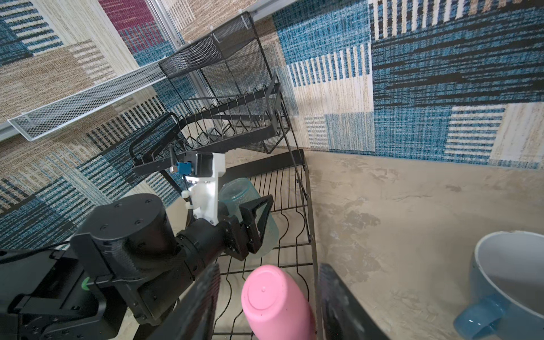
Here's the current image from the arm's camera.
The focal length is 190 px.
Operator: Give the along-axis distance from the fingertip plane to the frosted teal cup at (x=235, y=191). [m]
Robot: approx. 0.205 m
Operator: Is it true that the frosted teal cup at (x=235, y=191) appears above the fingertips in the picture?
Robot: yes
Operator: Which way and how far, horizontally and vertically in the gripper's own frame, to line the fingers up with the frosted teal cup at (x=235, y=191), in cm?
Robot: 5.7 cm left and 8.5 cm down
